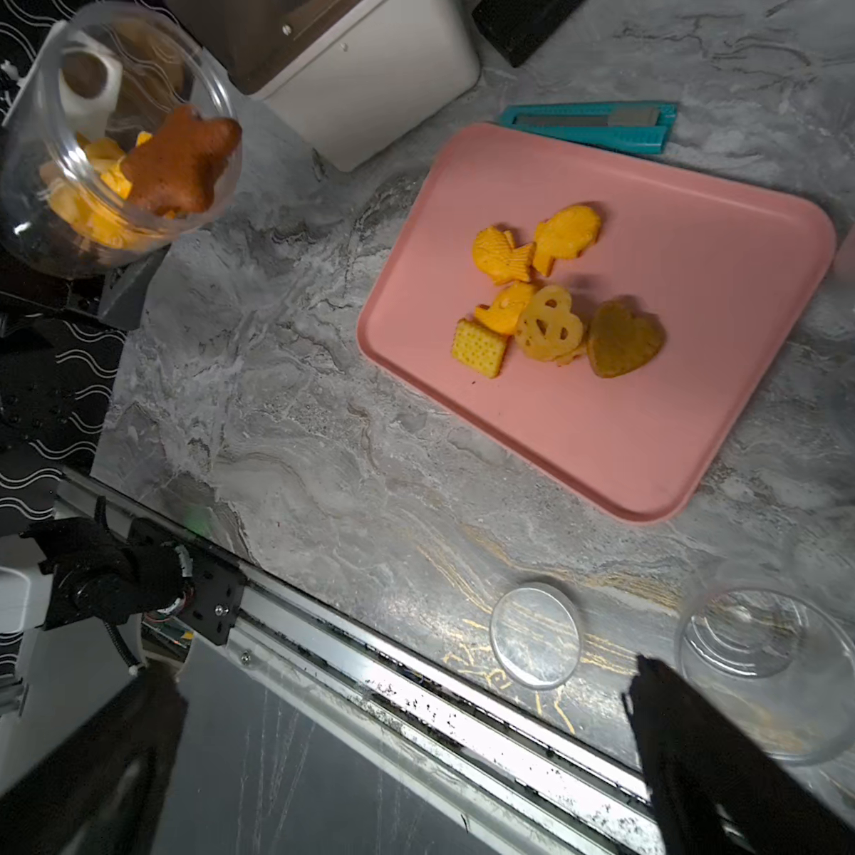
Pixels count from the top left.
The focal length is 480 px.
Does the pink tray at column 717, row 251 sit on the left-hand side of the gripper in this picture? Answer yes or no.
No

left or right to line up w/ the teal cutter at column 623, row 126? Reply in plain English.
To grasp the teal cutter at column 623, row 126, the jaws have to slide right.

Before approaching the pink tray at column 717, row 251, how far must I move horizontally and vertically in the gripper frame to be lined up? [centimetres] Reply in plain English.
In the tool frame, pointing the fingers straight at the pink tray at column 717, row 251 calls for a shift of 20.8 centimetres right and 3.8 centimetres up.

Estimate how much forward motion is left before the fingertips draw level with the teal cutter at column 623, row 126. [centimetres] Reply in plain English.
The fingertips would draw even with the teal cutter at column 623, row 126 after a forward move of 35.6 centimetres.

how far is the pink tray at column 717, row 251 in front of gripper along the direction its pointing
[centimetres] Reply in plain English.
Ignoring sideways offset, the pink tray at column 717, row 251 is ahead of the fingertips along the tool axis by 27.9 centimetres.

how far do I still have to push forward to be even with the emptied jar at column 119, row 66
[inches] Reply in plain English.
To be level with the emptied jar at column 119, row 66, the gripper must still advance 5.3 inches.

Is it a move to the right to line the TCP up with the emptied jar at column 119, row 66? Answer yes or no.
No

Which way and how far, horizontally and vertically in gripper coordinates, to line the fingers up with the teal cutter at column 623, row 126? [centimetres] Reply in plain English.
The alignment correction needed for the teal cutter at column 623, row 126 in the end effector's frame is 15.9 centimetres right and 11.1 centimetres up.

